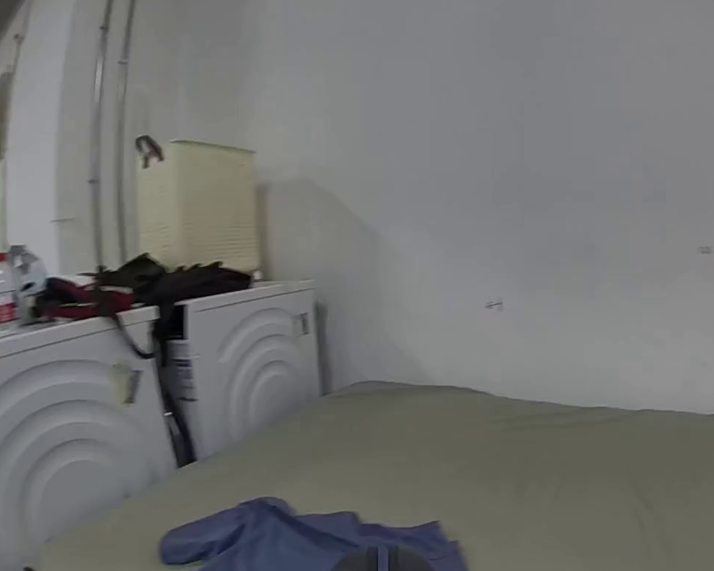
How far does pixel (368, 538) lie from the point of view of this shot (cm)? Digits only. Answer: 53.0
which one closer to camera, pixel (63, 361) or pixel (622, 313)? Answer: pixel (63, 361)
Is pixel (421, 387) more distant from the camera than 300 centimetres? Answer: No
